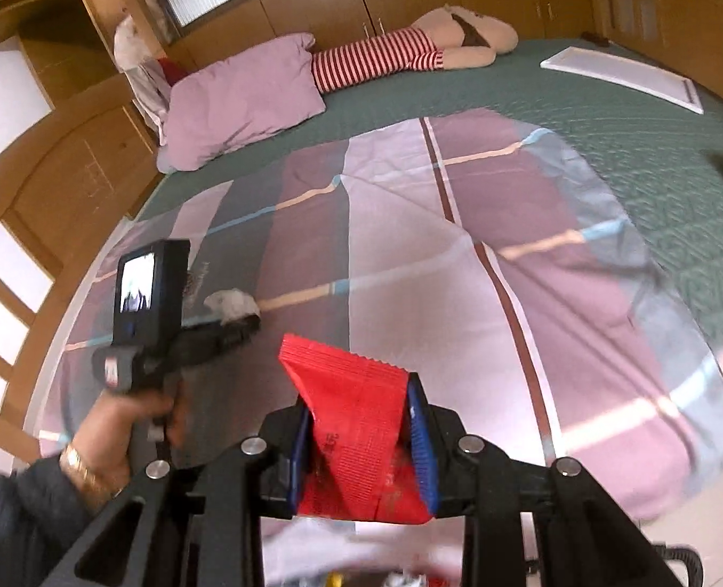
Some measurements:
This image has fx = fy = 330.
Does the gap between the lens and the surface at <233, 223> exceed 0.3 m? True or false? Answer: true
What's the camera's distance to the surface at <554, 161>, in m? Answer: That's 0.365 m.
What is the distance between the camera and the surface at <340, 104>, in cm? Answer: Its depth is about 78.6 cm.
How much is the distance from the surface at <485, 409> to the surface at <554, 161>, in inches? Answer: I get 13.6 in.
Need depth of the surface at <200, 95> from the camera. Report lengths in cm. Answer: About 80.7 cm.
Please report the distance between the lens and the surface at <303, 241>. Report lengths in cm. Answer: The surface at <303, 241> sits about 42.4 cm away.
